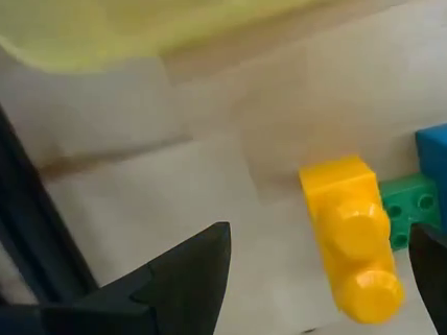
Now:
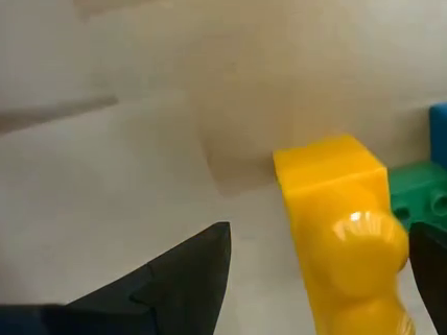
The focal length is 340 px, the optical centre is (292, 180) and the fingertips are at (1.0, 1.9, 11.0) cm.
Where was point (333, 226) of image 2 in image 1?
[339, 208]
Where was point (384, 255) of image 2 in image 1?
[375, 227]
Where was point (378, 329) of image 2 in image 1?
[376, 283]
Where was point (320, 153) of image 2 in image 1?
[333, 167]
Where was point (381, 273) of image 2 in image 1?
[375, 240]
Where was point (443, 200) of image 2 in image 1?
[426, 200]
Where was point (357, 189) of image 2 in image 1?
[356, 186]
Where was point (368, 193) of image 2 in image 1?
[363, 189]
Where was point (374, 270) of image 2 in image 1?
[370, 238]
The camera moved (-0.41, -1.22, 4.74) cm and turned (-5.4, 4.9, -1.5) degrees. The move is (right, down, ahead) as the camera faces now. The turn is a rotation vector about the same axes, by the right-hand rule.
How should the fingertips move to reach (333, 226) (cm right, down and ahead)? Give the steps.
In image 1: (339, 208)
Lens distortion: small
Without the rotation = (339, 208) rotated by (5.4, -4.9, 1.5) degrees = (309, 177)
Parallax in y = 177 − 226 = -49 px
Pixels from centre = 177 − 180 = -3 px
Depth = (focal length × move down − pixels from centre × move ahead) ÷ parallax = (340 × (-1.22) − (-3) × 4.74) ÷ (-49) = (-414.8 − (-14.22)) ÷ (-49) = -400.58 ÷ (-49) = 8.2 cm
Right of the camera = (x − centre x) × depth ÷ focal length = (333 − 292) × 8.2 ÷ 340 = 1.0 cm
Down from the camera = (y − centre y) × depth ÷ focal length = (226 − 180) × 8.2 ÷ 340 = 1.1 cm
Offset = (right, down, depth) − fingertips = (1.0, 1.1, 8.2) − (1.0, 1.9, 11.0) = (0.0, -0.8, -2.8) cm
Between the fingers? maybe
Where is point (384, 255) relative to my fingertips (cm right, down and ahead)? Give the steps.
In image 1: (375, 227)
Lens distortion: small
Without the rotation = (375, 227) rotated by (5.4, -4.9, 1.5) degrees = (343, 196)
Parallax in y = 196 − 255 = -59 px
Pixels from centre = 196 − 180 = 16 px
Depth = (focal length × move down − pixels from centre × move ahead) ÷ parallax = (340 × (-1.22) − 16 × 4.74) ÷ (-59) = (-414.8 − 75.84) ÷ (-59) = -490.64 ÷ (-59) = 8.3 cm
Right of the camera = (x − centre x) × depth ÷ focal length = (384 − 292) × 8.3 ÷ 340 = 2.2 cm
Down from the camera = (y − centre y) × depth ÷ focal length = (255 − 180) × 8.3 ÷ 340 = 1.8 cm
Offset = (right, down, depth) − fingertips = (2.2, 1.8, 8.3) − (1.0, 1.9, 11.0) = (1.2, -0.1, -2.7) cm
Between the fingers? yes
